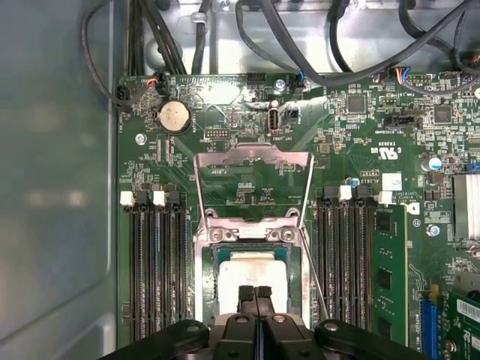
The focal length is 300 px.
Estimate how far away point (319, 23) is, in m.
0.216
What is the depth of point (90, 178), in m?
0.172
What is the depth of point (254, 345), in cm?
9.3
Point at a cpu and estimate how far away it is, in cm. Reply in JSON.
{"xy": [251, 272], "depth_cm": 18.9}
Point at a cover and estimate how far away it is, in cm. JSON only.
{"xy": [226, 159], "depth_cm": 19.5}
